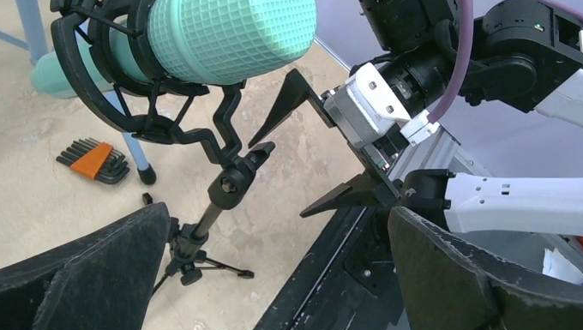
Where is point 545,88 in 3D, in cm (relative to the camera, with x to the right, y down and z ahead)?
(19.9, -6.0, 28.2)

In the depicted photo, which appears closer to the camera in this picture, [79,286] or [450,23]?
[79,286]

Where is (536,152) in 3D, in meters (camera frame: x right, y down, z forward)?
(0.454, -0.024, 0.675)

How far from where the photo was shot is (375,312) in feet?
1.722

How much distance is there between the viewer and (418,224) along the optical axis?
0.380 ft

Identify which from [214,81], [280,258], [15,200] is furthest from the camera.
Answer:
[280,258]

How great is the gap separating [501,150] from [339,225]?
0.382 metres

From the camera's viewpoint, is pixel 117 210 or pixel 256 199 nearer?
pixel 117 210

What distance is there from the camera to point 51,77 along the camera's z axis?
0.224 m

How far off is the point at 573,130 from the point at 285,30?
2.250 ft

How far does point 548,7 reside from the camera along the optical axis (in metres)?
0.291

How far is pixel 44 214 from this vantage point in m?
0.420

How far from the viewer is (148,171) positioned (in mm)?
463

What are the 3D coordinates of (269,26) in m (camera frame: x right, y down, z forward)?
(-0.007, -0.045, 0.118)

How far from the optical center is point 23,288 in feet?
0.229

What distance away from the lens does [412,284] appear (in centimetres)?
11.8

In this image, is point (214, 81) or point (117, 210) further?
point (117, 210)

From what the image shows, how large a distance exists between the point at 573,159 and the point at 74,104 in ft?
2.640

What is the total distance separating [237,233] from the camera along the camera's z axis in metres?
0.502

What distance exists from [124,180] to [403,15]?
0.378 meters

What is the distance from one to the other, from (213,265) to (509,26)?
403 millimetres

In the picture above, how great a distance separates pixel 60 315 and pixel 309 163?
523 mm

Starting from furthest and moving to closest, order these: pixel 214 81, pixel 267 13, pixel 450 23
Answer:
1. pixel 450 23
2. pixel 214 81
3. pixel 267 13
